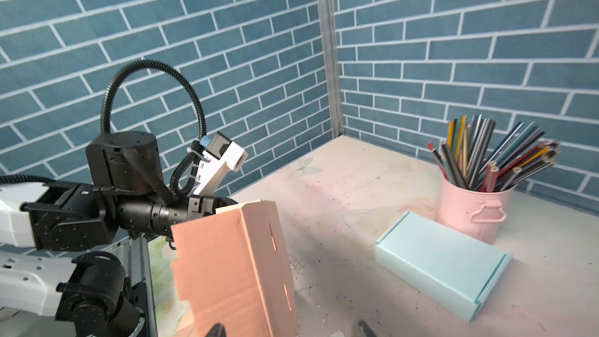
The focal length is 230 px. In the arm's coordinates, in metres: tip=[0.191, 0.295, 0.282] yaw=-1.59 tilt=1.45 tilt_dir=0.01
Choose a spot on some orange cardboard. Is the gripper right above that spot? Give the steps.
Orange cardboard: at (230, 266)
Where the gripper would land: below the image
Offset right in the image ≈ -0.027 m
Offset up in the image ≈ 0.033 m
Image right, in the arm's axes = (cos(yaw), sin(yaw)) = (cos(-1.59), sin(-1.59)) = (-0.019, -1.000)
Image up, in the arm's axes = (-sin(yaw), cos(yaw)) = (1.000, -0.019)
Move = offset right × image right + offset up × image up = -0.027 × (-0.019, -1.000) + 0.033 × (1.000, -0.019) = (0.034, 0.026) m
Goal = tip + move = (0.191, 0.295) + (0.034, 0.026) = (0.225, 0.321) m
Distance to move = √(0.034² + 0.026²) = 0.043 m
Lined up (within 0.02 m)? 0.043 ≥ 0.02, so no
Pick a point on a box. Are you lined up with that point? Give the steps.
Box: at (449, 264)
Where the gripper would land: below the image
Offset right in the image ≈ 0.203 m
Offset up in the image ≈ 0.182 m
Image right, in the arm's axes = (cos(yaw), sin(yaw)) = (cos(-1.59), sin(-1.59)) = (-0.019, -1.000)
Image up, in the arm's axes = (-sin(yaw), cos(yaw)) = (1.000, -0.019)
Move = offset right × image right + offset up × image up = 0.203 × (-0.019, -1.000) + 0.182 × (1.000, -0.019) = (0.178, -0.206) m
Goal = tip + move = (0.191, 0.295) + (0.178, -0.206) = (0.369, 0.089) m
Distance to move = √(0.178² + (-0.206)²) = 0.272 m
Lined up (within 0.02 m)? 0.272 ≥ 0.02, so no
